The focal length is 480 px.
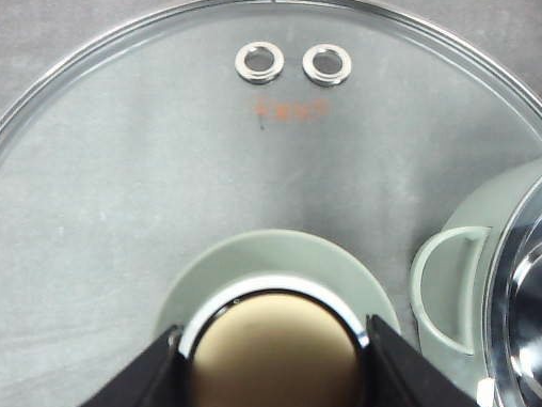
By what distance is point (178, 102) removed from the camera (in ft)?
1.39

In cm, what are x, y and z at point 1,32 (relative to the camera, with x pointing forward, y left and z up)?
(45.4, 24.5, 15.5)

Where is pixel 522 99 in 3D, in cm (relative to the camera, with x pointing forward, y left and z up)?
(17.2, -8.9, 3.7)

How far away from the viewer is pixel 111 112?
0.43 meters

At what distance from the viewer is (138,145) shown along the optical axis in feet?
1.41

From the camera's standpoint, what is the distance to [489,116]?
420 mm

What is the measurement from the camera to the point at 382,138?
0.42m

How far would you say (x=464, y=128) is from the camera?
0.42m

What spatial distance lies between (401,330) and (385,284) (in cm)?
3.8

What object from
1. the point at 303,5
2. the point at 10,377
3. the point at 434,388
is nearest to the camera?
the point at 434,388

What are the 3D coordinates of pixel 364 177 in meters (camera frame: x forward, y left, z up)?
(0.415, -0.080, 0.022)

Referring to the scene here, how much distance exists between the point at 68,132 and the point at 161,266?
142 millimetres

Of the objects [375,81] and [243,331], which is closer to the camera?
[243,331]

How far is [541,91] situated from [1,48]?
18.94 inches

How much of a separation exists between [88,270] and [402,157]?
284 mm

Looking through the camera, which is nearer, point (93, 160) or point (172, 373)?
point (172, 373)

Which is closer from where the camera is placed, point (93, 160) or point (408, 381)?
point (408, 381)

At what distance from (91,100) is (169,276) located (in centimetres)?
16.6

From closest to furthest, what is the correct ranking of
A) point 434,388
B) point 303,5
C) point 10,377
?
point 434,388
point 303,5
point 10,377

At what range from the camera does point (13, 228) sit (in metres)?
0.42

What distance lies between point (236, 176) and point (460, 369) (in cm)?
23.3

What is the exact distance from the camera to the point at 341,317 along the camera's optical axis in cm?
9.7

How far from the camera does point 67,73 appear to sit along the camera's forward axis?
17.0 cm
